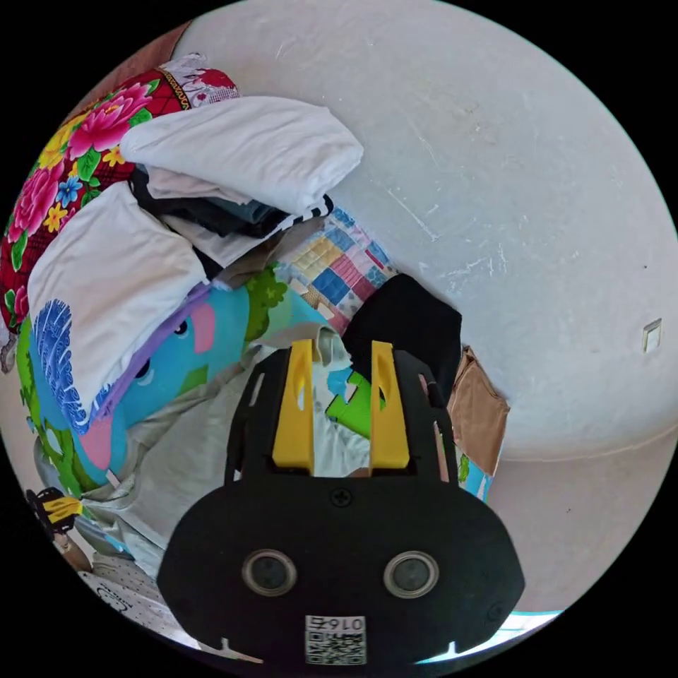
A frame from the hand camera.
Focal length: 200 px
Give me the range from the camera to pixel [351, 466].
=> 428 millimetres
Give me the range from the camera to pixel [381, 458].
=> 60 millimetres
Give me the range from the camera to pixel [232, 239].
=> 332 millimetres
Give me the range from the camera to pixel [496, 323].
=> 613 millimetres
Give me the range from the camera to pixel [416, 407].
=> 75 millimetres
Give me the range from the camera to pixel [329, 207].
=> 538 millimetres
